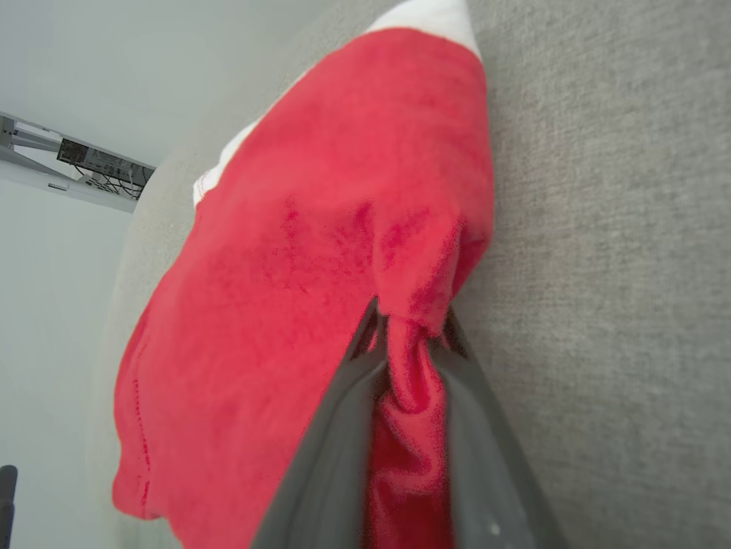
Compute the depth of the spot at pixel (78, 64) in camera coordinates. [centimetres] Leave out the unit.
78.0

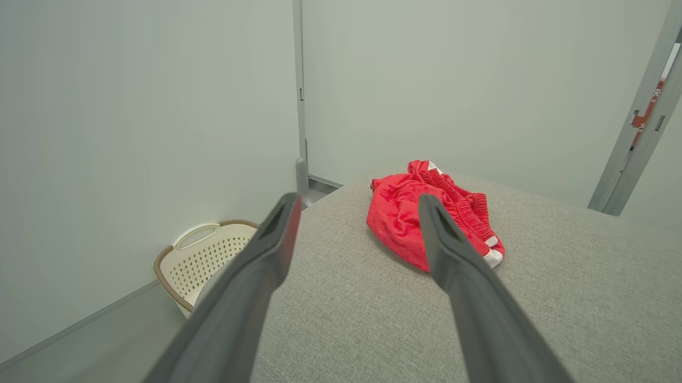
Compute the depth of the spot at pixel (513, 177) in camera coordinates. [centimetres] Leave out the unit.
80.4

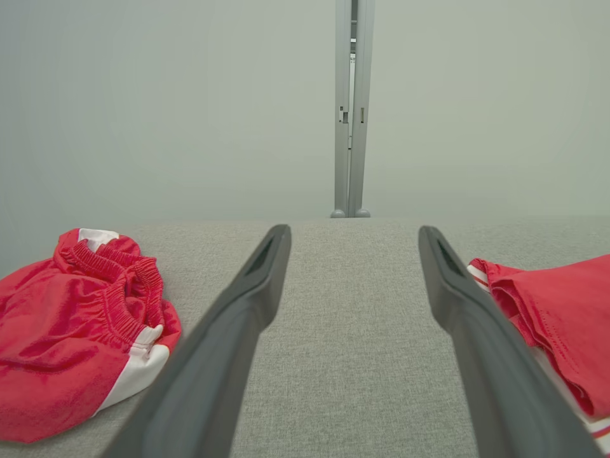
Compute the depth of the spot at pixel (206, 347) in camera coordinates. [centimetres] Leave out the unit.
6.6

